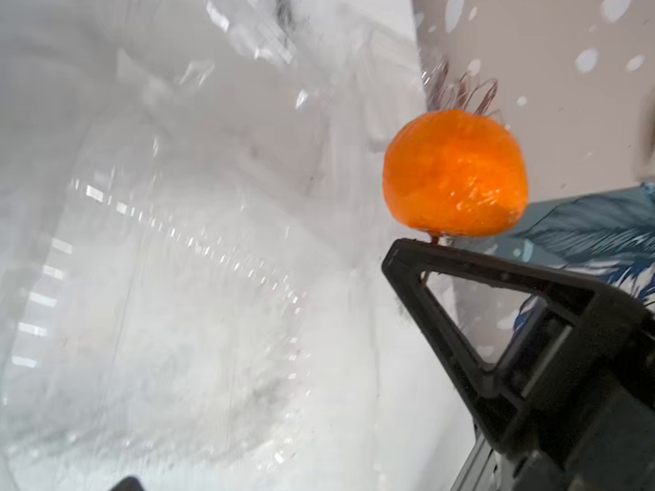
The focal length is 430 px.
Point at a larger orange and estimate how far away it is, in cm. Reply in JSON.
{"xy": [455, 184], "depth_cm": 14.9}
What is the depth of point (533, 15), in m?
0.552
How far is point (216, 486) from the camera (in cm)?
24.7
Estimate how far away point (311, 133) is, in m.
0.359
